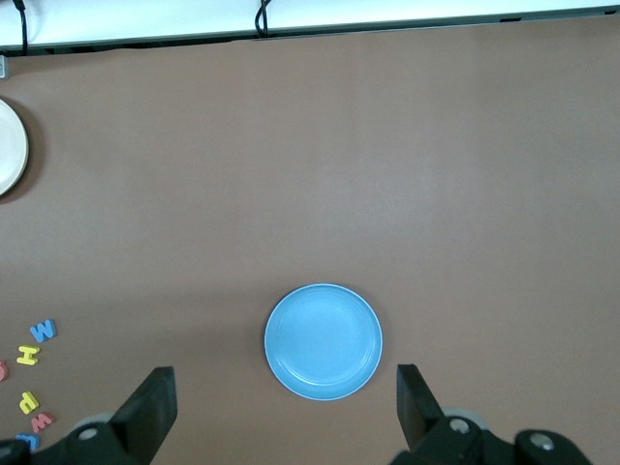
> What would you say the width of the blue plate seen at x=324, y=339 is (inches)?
7.8 inches
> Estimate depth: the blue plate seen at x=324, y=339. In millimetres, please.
646 millimetres
